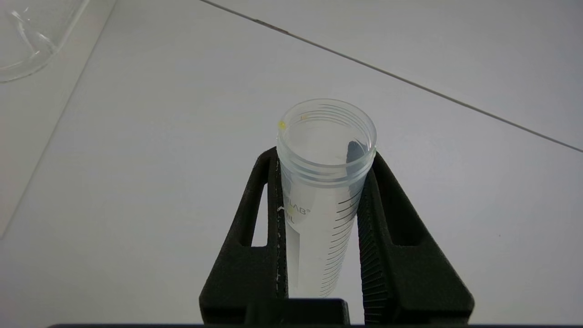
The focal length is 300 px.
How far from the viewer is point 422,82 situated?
42.6cm

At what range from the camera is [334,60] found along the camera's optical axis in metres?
0.39

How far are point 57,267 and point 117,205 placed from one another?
70 mm

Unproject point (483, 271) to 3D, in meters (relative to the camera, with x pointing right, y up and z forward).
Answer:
(0.251, -0.137, 0.389)

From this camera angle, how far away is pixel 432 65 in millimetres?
437

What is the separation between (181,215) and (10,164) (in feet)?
0.46

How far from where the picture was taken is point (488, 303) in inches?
15.02

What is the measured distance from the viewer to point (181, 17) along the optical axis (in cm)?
34.6

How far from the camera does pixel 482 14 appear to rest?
1.595 ft

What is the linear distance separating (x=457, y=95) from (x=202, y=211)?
39.2 cm

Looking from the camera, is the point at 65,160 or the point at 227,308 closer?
the point at 227,308

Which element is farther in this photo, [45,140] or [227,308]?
[45,140]

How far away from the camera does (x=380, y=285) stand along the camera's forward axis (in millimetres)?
107

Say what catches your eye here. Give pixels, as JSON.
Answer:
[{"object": "clear graduated test tube", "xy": [319, 201]}]

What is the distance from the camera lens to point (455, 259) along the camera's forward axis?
0.38 metres

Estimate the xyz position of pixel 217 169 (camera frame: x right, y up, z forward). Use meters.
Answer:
(-0.083, -0.002, 0.321)

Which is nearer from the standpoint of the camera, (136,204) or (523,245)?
(136,204)

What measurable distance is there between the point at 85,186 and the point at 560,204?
0.63 meters
